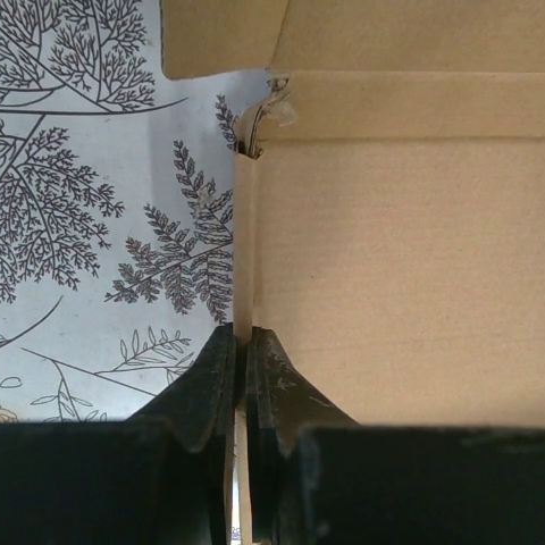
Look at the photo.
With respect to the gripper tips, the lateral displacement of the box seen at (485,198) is 7.9 cm to the right.
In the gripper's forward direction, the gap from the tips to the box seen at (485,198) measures 4.3 cm.
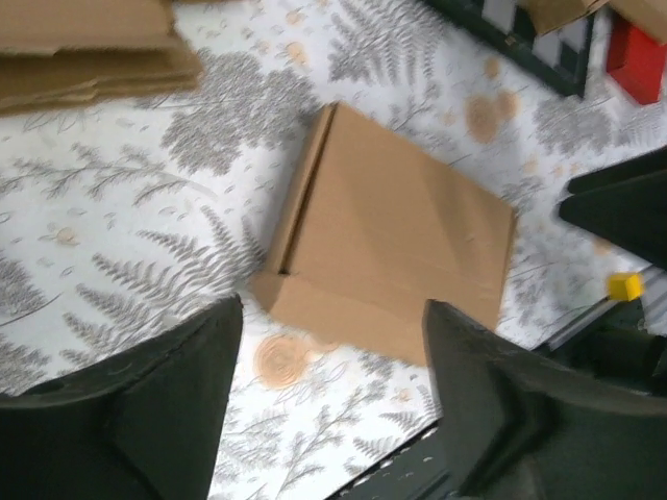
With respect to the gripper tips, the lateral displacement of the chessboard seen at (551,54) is 21.7 cm to the right.
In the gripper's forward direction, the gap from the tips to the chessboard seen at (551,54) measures 36.1 cm.
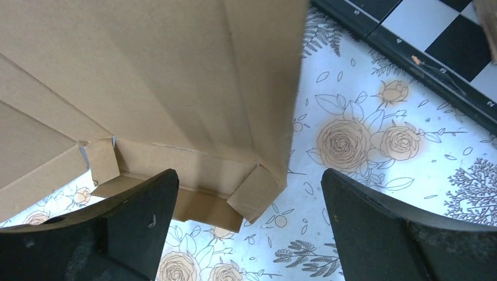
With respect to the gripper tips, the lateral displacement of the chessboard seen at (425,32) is 12.3 cm to the right.
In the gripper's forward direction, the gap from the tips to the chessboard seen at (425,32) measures 9.1 cm.
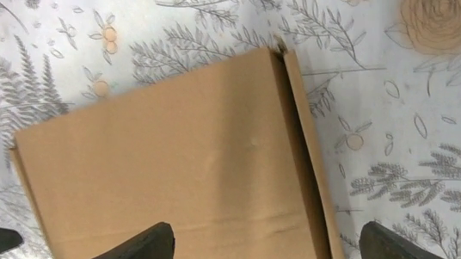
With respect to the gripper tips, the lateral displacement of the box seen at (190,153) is 4.2 cm to the left.
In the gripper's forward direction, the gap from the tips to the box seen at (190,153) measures 6.1 cm.
